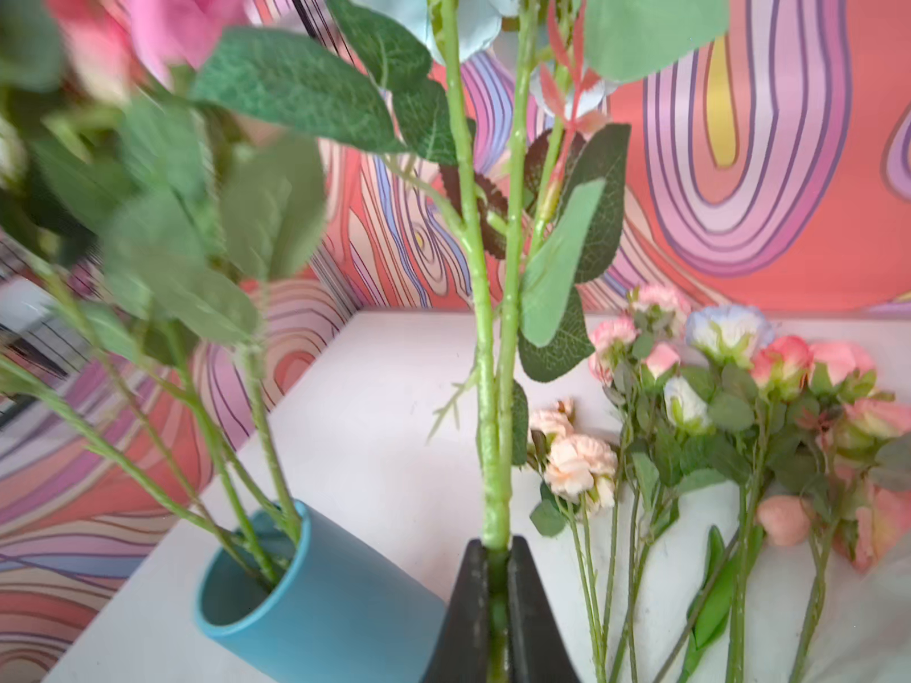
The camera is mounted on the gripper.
In the camera's view, which way would the blue vase need to slide to line up with the pink rose at pixel column 781, row 510: right or left? right
If I drag the blue vase straight toward the pink rose at pixel column 781, row 510, which way does it move in the image, left or right? right
In a coordinate system for this image where y increases upward, would the pink rose at pixel column 781, row 510 get a higher y value than the blue vase? yes
If you scatter-plot the objects' pixel coordinates on matplotlib's default y-up axes without inverting them, which of the blue vase or the pink rose at pixel column 781, row 510 is plotted lower? the pink rose
